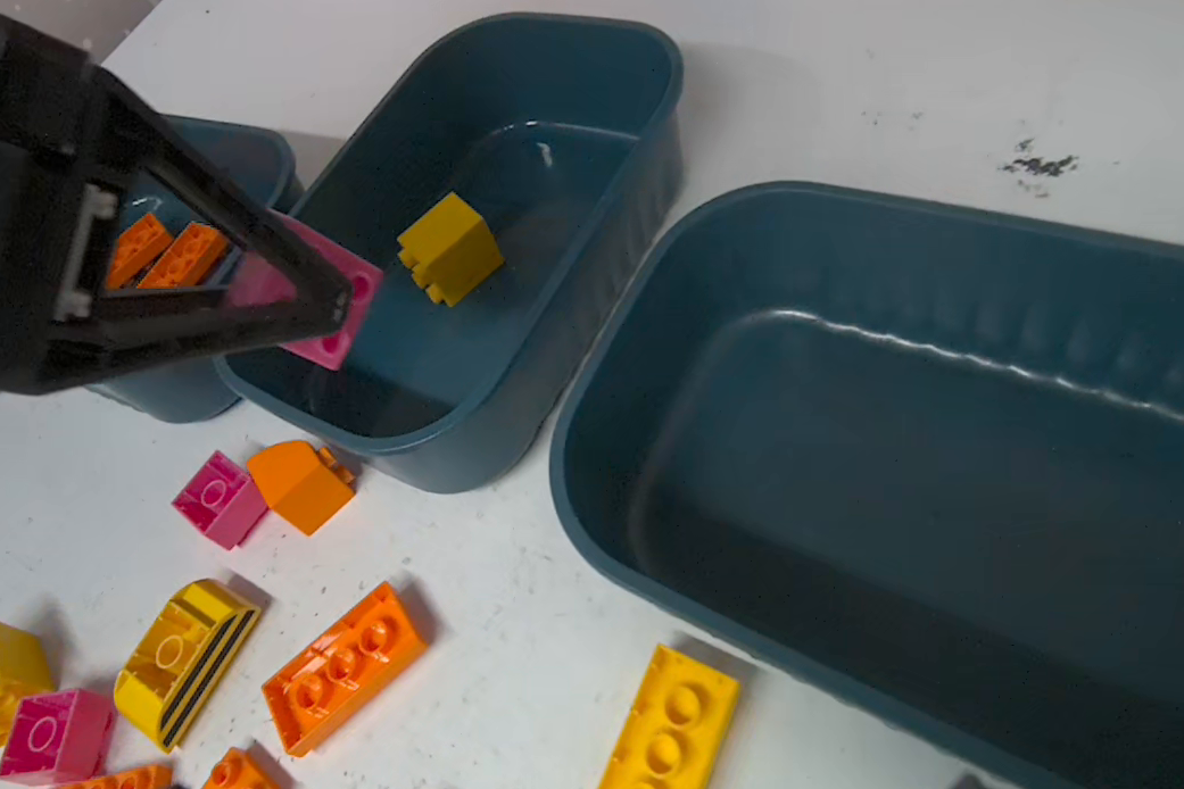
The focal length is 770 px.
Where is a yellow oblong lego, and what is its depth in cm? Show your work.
Position in the image: (654, 783)
Edge pixels: (616, 745), (706, 783)
Size in pixels = √((706 - 616)² + (783 - 745)²) = 98 px
Physical size ≈ 3.2 cm
Depth = focal length × physical size / size in pixels = 770 × 3.2 / 98 = 25.1 cm
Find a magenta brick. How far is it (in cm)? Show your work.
Position in the image: (63, 722)
Edge pixels: (12, 728), (106, 748)
Size in pixels = √((106 - 12)² + (748 - 728)²) = 96 px
Physical size ≈ 4.2 cm
Depth = focal length × physical size / size in pixels = 770 × 4.2 / 96 = 33.7 cm
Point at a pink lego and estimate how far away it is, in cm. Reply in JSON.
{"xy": [222, 499], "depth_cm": 36.3}
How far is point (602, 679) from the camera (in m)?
0.29
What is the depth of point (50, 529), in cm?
41.9
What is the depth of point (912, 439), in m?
0.30
